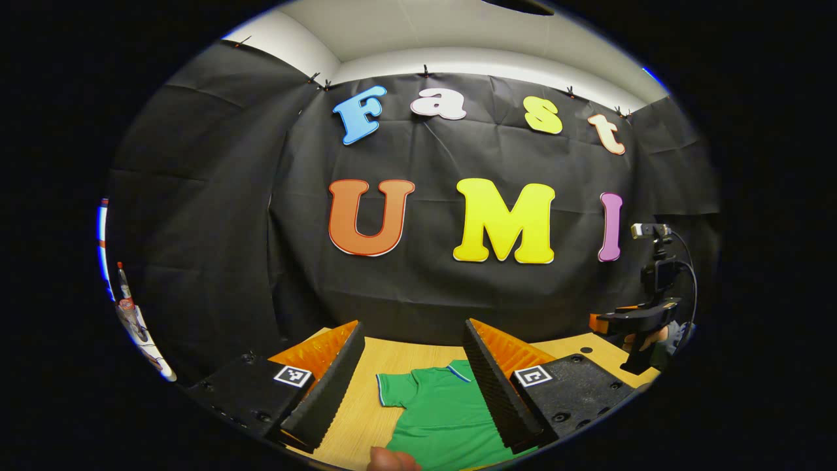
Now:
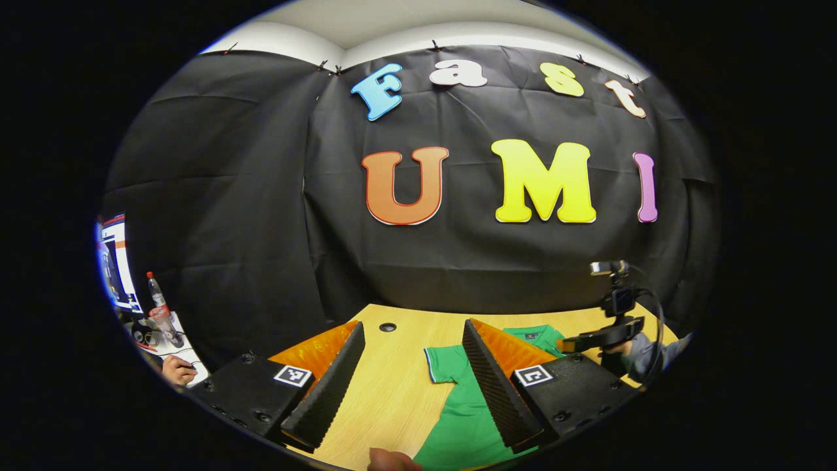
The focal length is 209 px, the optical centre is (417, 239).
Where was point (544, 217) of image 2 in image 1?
[501, 257]
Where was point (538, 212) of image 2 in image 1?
[495, 252]
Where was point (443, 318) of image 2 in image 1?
[396, 347]
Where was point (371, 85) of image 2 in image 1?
[353, 106]
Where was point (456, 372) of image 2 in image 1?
[406, 398]
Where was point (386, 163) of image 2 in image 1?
[352, 191]
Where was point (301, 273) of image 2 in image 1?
[259, 290]
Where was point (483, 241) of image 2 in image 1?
[439, 277]
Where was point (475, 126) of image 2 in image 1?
[444, 162]
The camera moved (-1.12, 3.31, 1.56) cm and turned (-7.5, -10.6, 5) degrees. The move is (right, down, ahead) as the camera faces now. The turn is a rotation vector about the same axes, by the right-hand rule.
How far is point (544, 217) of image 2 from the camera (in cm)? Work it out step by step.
Match in image 1: (501, 257)
Lens distortion: too large to triangulate
Depth ≈ 55.5 cm
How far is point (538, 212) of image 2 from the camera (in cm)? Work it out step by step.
Match in image 1: (495, 252)
Lens distortion: too large to triangulate
Depth ≈ 56.3 cm
